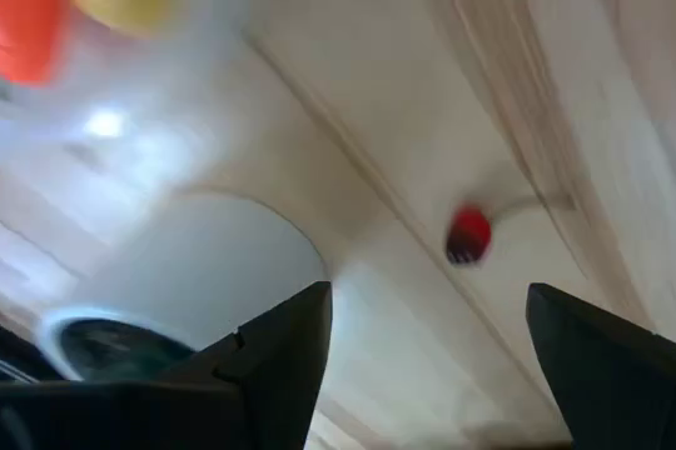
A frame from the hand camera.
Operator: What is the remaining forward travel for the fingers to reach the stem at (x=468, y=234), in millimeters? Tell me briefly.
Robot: 74 millimeters forward.
